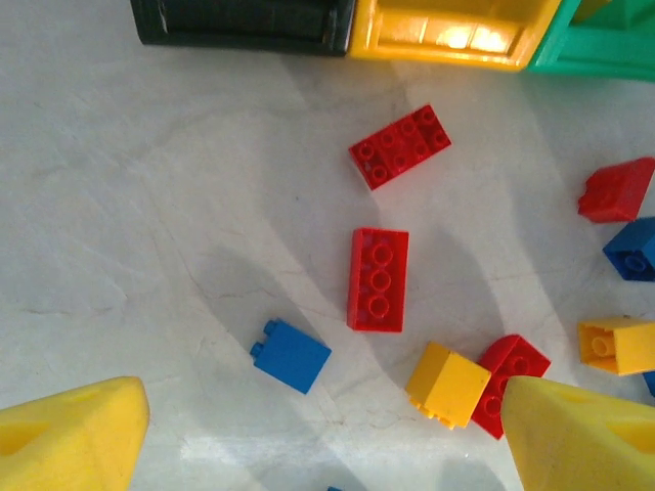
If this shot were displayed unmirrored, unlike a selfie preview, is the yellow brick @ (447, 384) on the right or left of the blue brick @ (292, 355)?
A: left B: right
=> B
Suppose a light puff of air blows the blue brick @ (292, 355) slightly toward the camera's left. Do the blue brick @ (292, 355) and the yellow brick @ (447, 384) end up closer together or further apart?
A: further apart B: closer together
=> A
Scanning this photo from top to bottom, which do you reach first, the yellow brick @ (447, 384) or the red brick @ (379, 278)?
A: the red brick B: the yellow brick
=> A
